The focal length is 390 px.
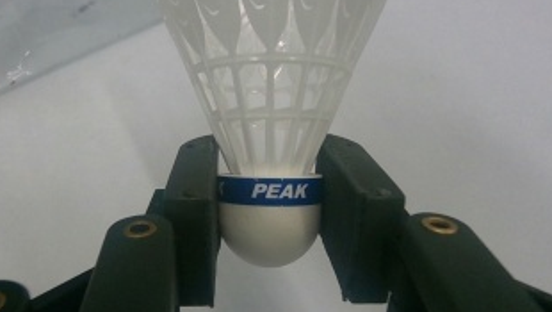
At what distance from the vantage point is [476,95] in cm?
20.4

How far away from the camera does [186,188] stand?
81 millimetres

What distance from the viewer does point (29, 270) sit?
157 millimetres

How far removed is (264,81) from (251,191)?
2.5 cm

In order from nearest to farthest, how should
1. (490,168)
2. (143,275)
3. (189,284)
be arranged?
(143,275) → (189,284) → (490,168)

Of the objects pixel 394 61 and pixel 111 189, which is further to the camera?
pixel 394 61

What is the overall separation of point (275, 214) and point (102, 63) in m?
0.167

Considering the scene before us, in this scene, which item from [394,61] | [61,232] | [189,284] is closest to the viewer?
[189,284]

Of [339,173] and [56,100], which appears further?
[56,100]

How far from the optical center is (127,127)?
7.52 inches

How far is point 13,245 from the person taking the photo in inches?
6.38

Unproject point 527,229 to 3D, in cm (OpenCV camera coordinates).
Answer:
(10.7, 3.2, 17.4)

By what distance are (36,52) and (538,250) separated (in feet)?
0.879

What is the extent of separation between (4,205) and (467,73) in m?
0.239

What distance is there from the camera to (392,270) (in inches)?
3.21

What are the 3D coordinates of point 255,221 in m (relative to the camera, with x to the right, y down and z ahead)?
(-0.005, 0.015, 0.089)

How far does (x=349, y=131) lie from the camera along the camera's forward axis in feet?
0.635

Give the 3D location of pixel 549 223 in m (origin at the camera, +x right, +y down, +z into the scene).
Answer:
(0.117, 0.029, 0.175)

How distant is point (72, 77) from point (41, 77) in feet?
0.057

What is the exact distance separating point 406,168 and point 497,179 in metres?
0.040

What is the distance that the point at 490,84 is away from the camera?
0.681 feet

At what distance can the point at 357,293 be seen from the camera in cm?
8.5

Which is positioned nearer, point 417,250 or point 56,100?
point 417,250
